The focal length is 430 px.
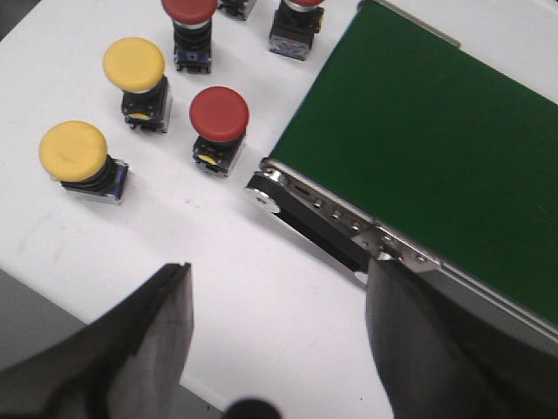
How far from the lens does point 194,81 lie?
1.180ft

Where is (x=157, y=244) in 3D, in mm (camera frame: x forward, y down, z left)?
(318, 41, 91)

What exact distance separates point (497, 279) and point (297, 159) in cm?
14.8

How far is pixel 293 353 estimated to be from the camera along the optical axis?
12.18 inches

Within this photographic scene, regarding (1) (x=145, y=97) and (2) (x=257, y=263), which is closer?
(1) (x=145, y=97)

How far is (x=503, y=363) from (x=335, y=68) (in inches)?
10.23

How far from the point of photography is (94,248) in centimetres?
31.1

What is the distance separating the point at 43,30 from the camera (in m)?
0.36

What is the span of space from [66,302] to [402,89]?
27.8 centimetres

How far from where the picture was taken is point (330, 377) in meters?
0.31

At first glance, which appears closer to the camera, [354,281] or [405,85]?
[405,85]

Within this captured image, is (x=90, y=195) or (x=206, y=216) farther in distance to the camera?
(x=206, y=216)

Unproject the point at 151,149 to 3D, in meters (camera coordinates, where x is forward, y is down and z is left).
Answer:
(0.338, -0.032, 0.101)

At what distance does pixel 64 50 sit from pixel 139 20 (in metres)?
0.07

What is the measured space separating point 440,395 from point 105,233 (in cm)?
28.5

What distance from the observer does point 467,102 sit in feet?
1.01

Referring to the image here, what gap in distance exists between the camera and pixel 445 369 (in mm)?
76

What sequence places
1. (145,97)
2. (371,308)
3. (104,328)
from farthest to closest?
(145,97) > (371,308) > (104,328)

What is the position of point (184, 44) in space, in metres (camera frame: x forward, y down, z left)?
(0.326, -0.111, 0.072)

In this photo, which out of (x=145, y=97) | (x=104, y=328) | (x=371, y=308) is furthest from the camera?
(x=145, y=97)

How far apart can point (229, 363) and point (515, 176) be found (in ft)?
0.78

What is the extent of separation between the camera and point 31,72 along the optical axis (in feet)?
1.13

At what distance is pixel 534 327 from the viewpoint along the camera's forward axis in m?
0.28
